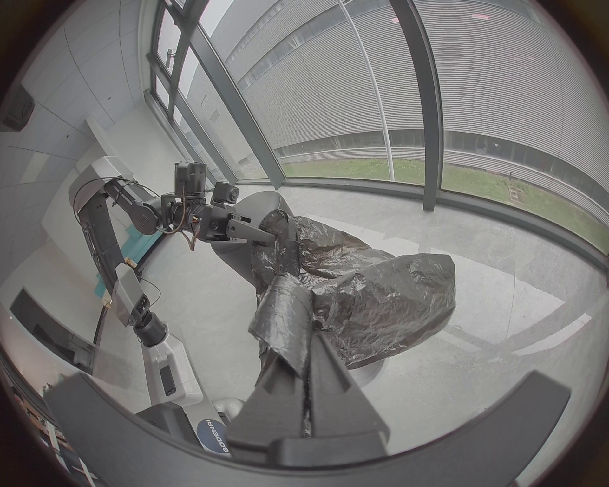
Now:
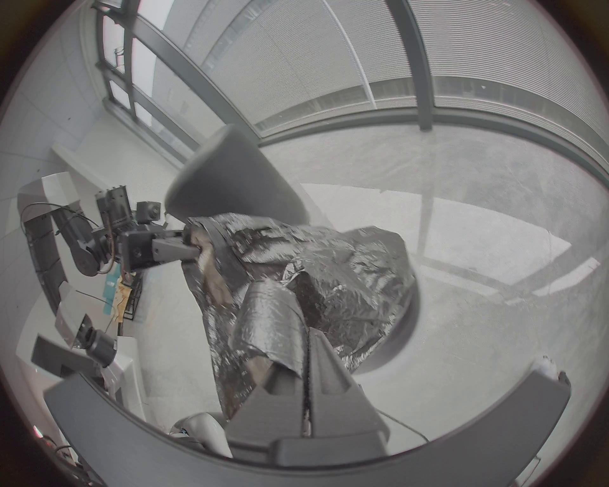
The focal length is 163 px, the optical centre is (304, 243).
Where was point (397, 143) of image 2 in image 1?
[400, 217]
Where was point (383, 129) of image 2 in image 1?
[392, 201]
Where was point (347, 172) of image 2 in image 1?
[358, 234]
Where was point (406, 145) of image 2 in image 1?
[407, 220]
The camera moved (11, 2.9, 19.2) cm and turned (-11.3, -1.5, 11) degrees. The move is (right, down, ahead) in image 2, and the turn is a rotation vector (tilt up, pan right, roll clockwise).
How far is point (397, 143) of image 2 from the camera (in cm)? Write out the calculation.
Same point in image 1: (400, 217)
Lens distortion: too large to triangulate
Estimated depth ≈ 60.6 cm
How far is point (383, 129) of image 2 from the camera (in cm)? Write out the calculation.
Same point in image 1: (392, 201)
Lens distortion: too large to triangulate
Estimated depth ≈ 69.8 cm
